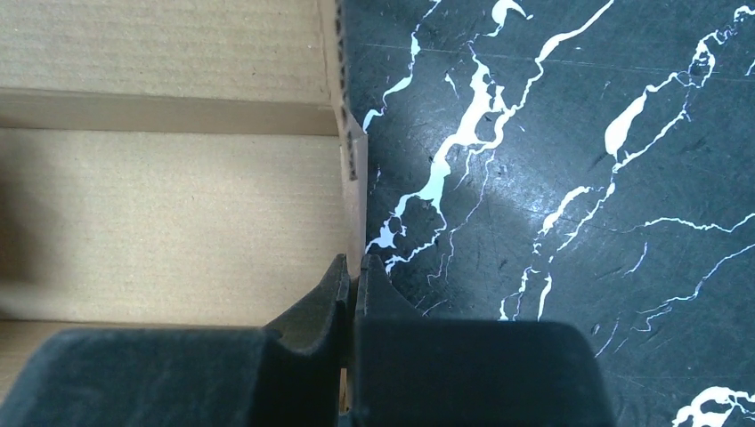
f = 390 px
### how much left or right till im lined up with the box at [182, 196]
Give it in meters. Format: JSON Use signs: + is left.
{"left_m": 0.078}

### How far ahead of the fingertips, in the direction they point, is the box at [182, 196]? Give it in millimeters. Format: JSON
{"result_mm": 34}

